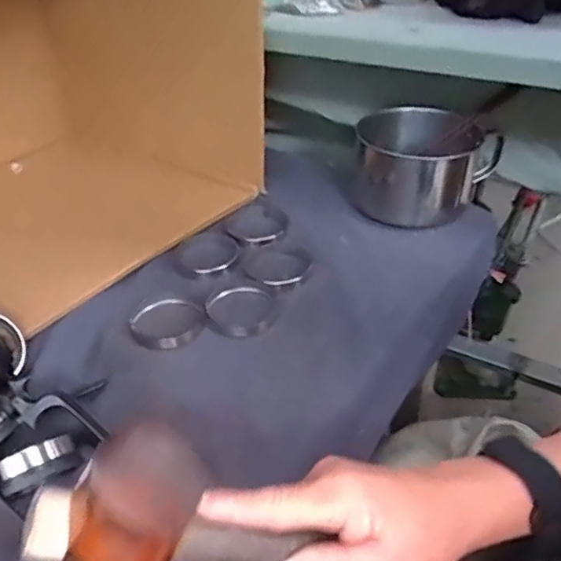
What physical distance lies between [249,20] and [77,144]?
1.169ft

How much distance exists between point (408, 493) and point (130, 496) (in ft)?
0.464

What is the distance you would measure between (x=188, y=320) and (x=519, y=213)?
2.296 feet

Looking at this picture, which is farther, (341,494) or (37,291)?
(37,291)

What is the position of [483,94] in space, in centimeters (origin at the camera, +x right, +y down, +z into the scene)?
(20.6, -18.8, 62.7)

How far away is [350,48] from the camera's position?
0.631m

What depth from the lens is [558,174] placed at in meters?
0.731

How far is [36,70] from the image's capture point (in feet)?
2.643

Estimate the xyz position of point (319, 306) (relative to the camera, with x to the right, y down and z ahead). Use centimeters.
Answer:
(3.9, 2.7, 59.4)

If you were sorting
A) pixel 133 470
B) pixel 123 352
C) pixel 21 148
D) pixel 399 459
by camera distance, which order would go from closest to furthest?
1. pixel 133 470
2. pixel 123 352
3. pixel 399 459
4. pixel 21 148

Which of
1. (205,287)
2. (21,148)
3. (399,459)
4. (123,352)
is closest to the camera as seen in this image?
(123,352)

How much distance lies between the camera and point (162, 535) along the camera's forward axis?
27.8cm

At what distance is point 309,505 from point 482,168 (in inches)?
22.27

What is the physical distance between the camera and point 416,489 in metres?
0.307

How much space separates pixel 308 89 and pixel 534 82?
274mm

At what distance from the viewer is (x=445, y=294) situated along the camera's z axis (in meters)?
0.727

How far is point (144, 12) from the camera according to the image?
73.2 centimetres

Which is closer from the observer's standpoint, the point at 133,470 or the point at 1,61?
the point at 133,470

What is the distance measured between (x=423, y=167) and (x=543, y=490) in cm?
40.6

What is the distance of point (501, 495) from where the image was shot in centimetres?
31.2

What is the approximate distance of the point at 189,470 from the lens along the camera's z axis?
0.954 ft

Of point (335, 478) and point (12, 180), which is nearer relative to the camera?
point (335, 478)

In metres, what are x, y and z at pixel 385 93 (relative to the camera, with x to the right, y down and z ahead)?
(0.120, -0.215, 0.700)
